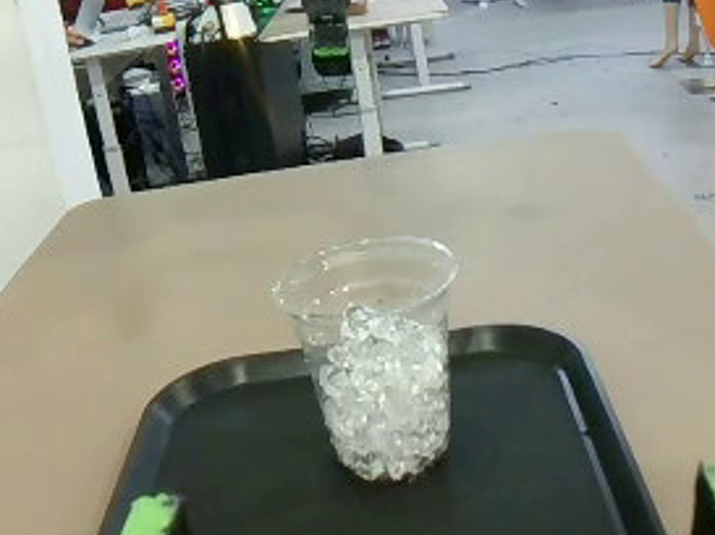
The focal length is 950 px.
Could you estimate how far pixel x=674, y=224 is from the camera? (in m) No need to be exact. Around 0.69 m.
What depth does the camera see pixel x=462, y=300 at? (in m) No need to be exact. I'd say 0.64 m.
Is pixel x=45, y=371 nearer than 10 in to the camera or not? nope
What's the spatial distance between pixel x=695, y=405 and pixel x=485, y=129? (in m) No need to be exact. Close to 3.81 m.
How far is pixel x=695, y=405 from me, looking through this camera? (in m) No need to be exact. 0.47 m or so.
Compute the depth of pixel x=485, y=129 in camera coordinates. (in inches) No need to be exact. It's roughly 165 in from the lens.
